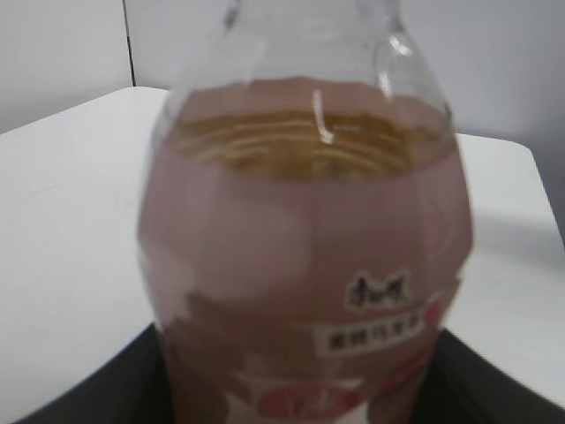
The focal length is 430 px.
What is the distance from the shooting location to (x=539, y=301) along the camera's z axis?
10.70 inches

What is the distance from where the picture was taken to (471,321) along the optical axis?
25.5 cm

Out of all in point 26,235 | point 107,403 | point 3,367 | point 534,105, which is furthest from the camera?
point 534,105

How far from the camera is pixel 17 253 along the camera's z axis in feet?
0.97

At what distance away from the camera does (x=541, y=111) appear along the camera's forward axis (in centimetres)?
45.5

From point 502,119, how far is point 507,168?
72 mm

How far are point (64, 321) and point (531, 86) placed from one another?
1.526 ft

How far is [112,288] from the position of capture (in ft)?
0.90

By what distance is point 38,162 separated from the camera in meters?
0.41

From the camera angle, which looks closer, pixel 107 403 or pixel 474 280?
pixel 107 403

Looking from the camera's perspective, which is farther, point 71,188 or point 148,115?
point 148,115

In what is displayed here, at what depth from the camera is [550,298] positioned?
0.28m

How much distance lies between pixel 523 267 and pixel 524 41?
25.2 centimetres

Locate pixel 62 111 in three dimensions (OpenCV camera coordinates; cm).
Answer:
(-26.2, -10.4, 51.5)

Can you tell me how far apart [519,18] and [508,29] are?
0.51 inches

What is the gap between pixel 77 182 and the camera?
38.1 cm

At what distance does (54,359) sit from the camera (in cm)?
22.9

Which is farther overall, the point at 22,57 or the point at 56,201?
the point at 22,57

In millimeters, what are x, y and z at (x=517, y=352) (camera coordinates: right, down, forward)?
(126, 83, 238)

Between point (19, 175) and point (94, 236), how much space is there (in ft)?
0.41

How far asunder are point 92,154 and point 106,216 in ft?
0.39

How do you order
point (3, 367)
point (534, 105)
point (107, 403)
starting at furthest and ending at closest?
point (534, 105)
point (3, 367)
point (107, 403)

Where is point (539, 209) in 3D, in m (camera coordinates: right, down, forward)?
(0.214, 0.008, 0.367)
